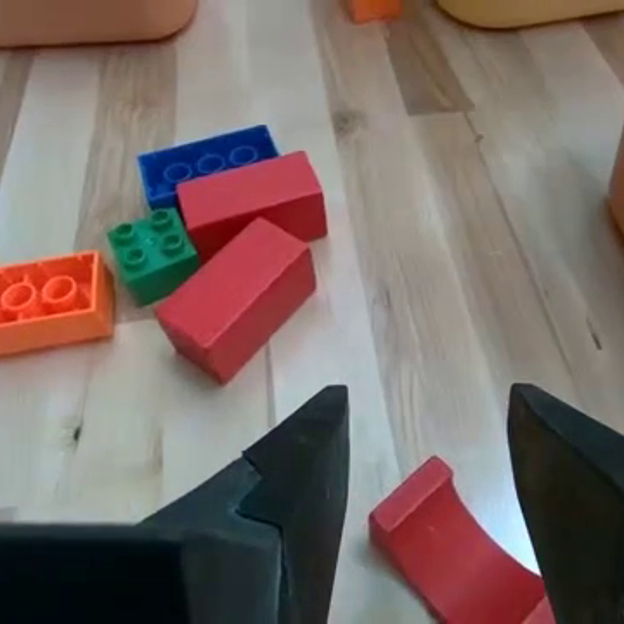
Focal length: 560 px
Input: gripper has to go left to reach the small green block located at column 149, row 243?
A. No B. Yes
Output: B
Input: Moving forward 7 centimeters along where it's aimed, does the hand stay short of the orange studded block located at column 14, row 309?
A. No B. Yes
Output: B
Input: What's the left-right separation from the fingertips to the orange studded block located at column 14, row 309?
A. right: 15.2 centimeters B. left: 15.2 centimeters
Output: B
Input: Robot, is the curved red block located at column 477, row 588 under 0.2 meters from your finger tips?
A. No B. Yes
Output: B
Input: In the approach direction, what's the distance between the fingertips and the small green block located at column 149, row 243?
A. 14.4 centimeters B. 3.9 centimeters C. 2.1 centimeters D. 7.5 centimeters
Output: A
